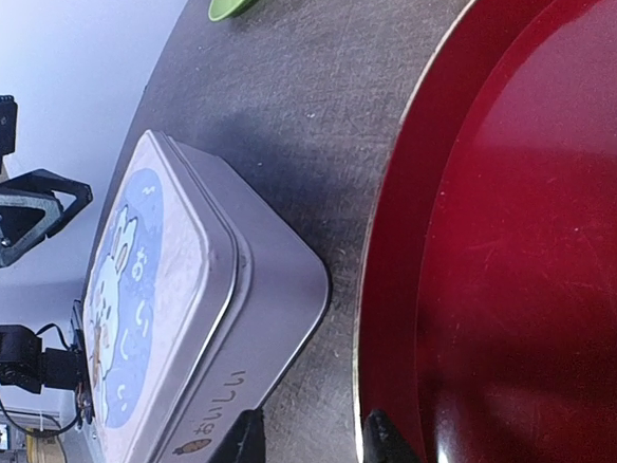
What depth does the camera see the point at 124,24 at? 58.2 centimeters
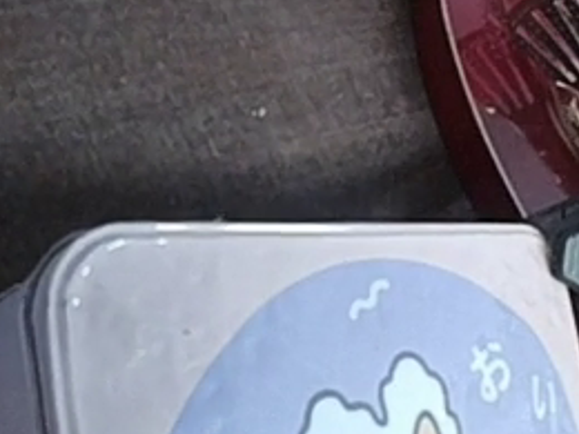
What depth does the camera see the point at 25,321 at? 14.3 centimeters
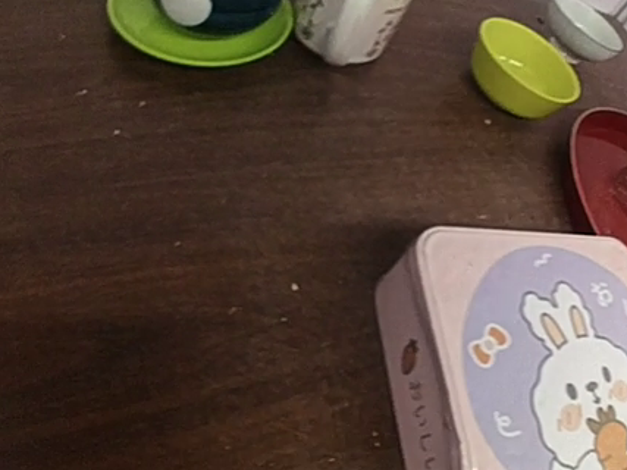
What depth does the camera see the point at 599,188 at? 42.2 centimeters
